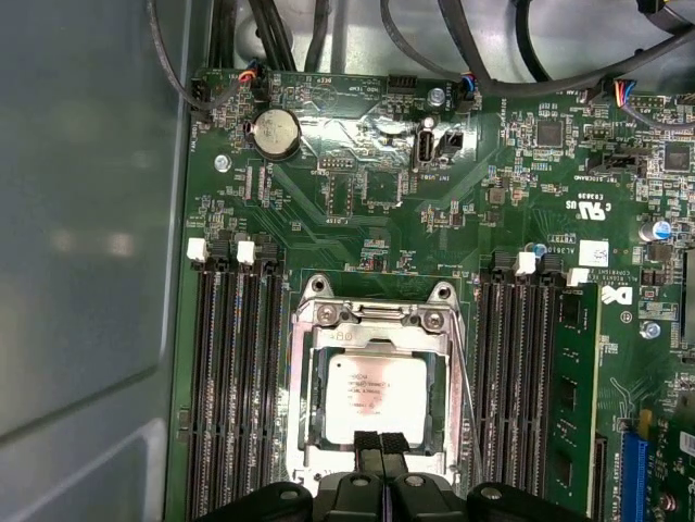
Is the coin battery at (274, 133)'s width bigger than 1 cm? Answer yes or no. yes
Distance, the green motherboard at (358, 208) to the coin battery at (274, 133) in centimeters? 4.9
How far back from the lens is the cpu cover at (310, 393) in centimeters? 18.9
